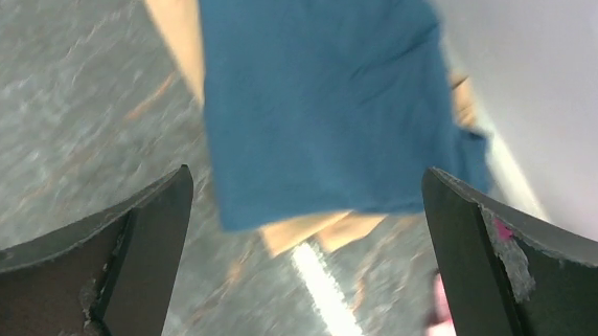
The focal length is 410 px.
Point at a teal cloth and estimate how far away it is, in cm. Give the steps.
Location: (327, 111)
Edge pixels: (205, 87), (443, 64)
Size in pixels = √((443 − 205)² + (87 − 64)²) = 239 px
Real size ≈ 19.9 cm
Distance = focal length × real size ÷ size in pixels = 410 × 19.9 ÷ 239 = 34.1 cm
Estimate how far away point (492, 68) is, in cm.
39.1
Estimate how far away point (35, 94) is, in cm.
36.3
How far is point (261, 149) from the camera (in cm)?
34.6
